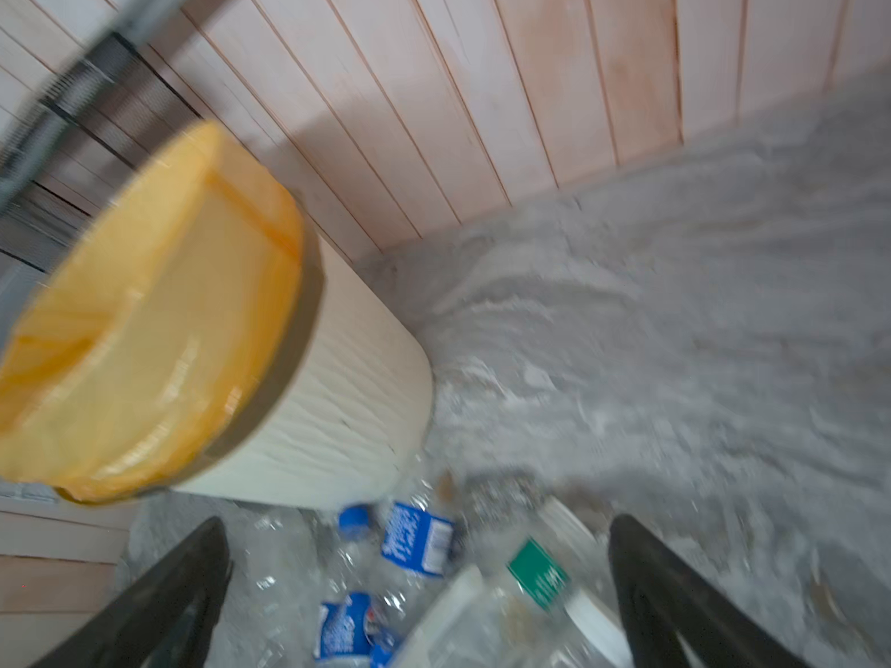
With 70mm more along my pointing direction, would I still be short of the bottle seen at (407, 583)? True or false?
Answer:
True.
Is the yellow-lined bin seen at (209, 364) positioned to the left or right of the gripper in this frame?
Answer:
Hmm, left.
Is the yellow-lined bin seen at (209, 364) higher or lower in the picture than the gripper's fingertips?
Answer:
The yellow-lined bin seen at (209, 364) is higher in the picture.
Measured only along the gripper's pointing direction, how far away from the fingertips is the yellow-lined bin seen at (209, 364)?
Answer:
Approximately 12.3cm.
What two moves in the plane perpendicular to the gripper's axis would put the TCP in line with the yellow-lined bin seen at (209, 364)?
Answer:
Shift 11.5cm left and 3.1cm down.
